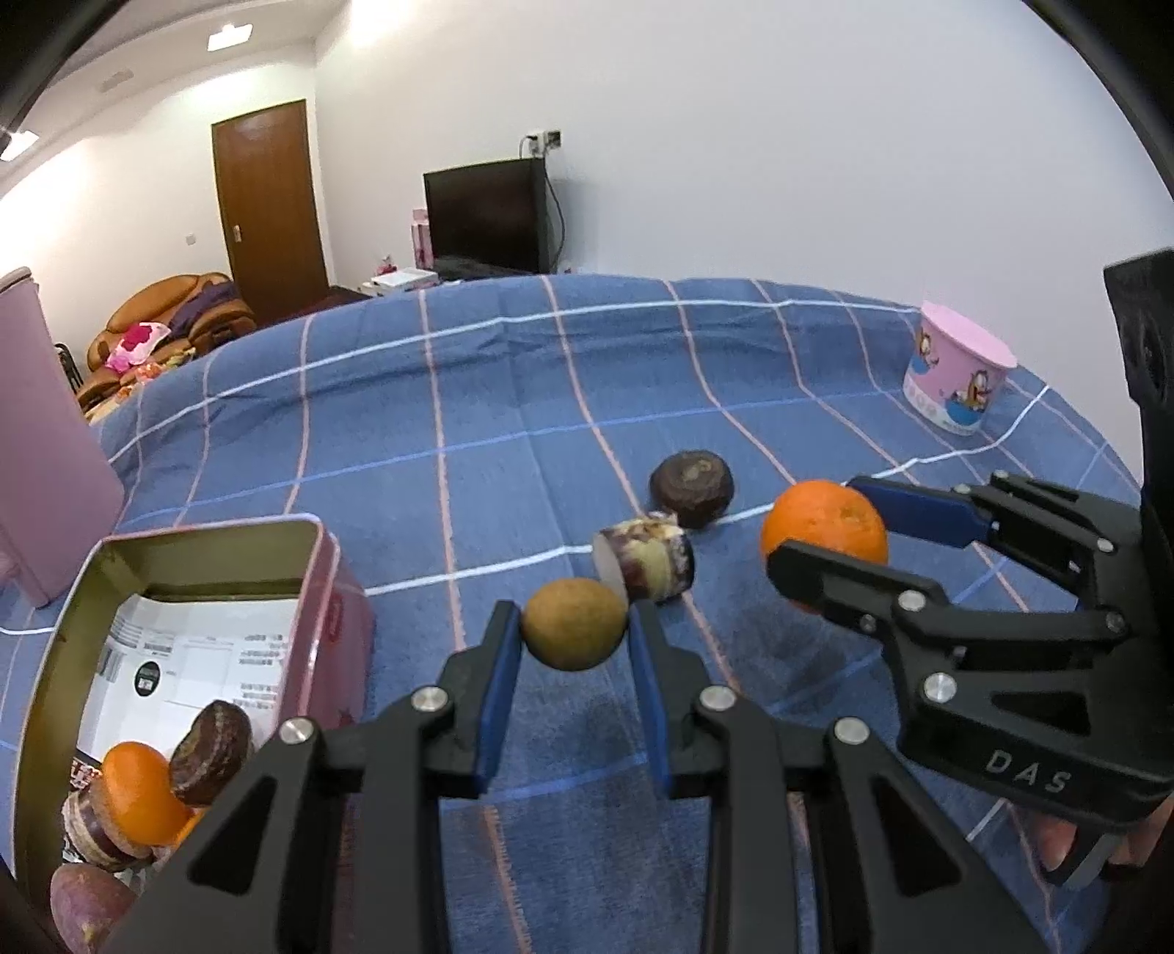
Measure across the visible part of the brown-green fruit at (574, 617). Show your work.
Real span ≈ 2.5 cm
Edge pixels: (574, 577), (574, 671)
Span in pixels = 671 − 577 = 94 px
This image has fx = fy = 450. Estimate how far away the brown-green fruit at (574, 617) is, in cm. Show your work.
Depth = focal length × real span / span in pixels = 450 × 2.5 / 94 = 12.0 cm
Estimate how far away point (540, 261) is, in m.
1.383
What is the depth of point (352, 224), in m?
2.691
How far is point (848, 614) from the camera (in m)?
0.095
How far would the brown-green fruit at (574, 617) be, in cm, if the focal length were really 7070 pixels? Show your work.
Depth = focal length × real span / span in pixels = 7070 × 2.5 / 94 = 188.0 cm
